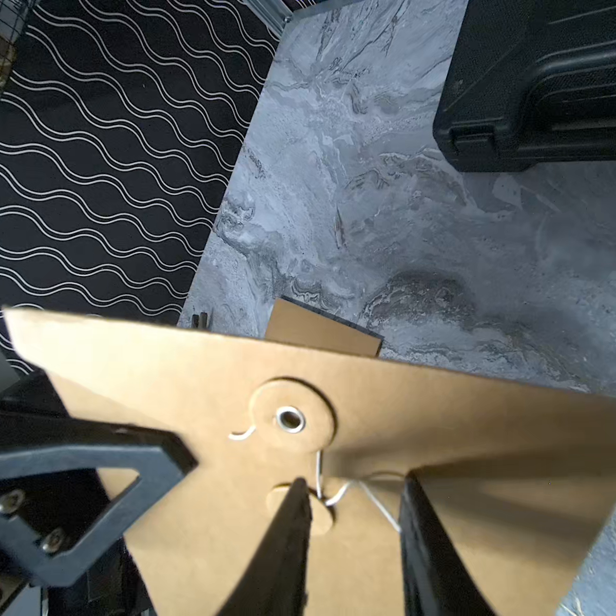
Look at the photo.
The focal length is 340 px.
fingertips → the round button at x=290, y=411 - 3.0 cm.
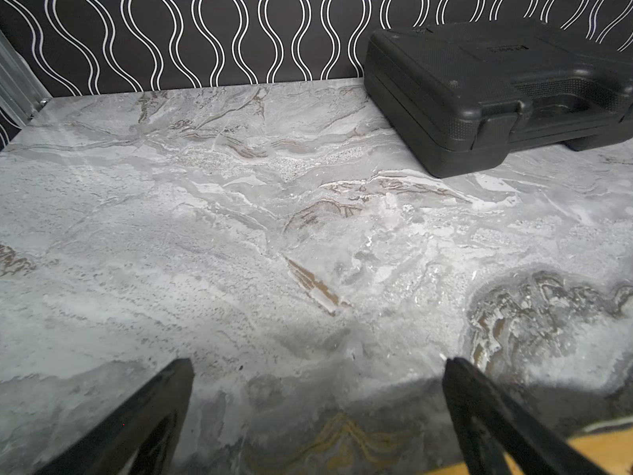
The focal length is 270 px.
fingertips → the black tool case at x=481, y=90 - 22.7 cm.
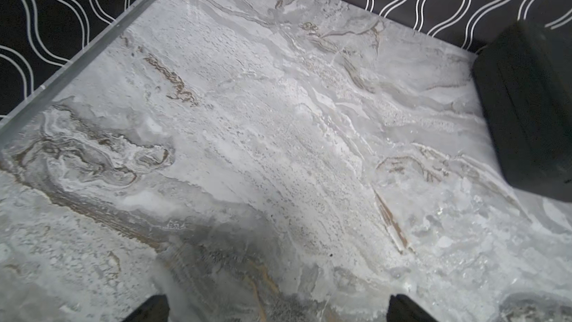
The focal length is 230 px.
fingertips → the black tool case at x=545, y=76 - 32.3 cm.
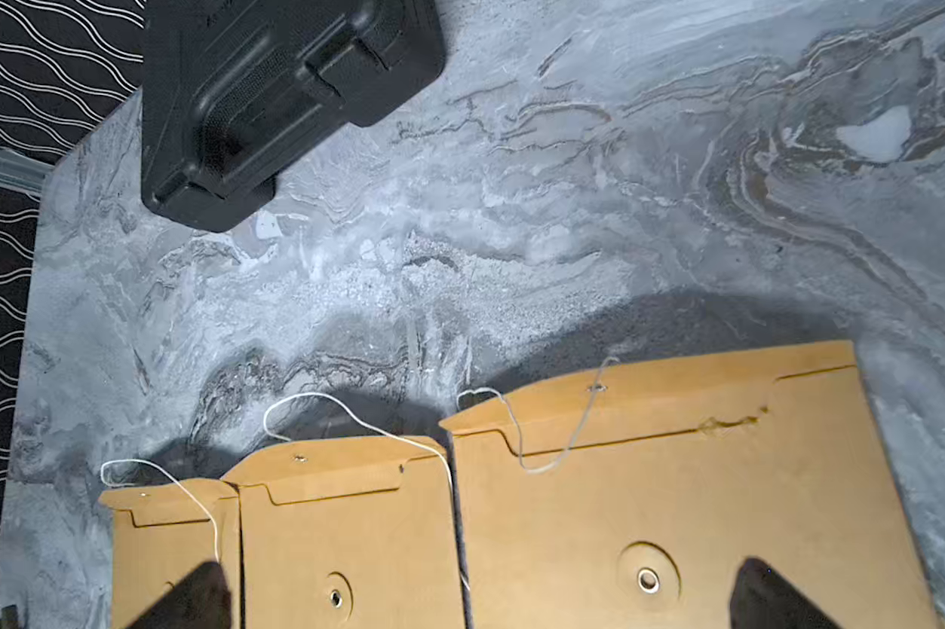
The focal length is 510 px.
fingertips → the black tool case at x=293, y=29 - 29.0 cm.
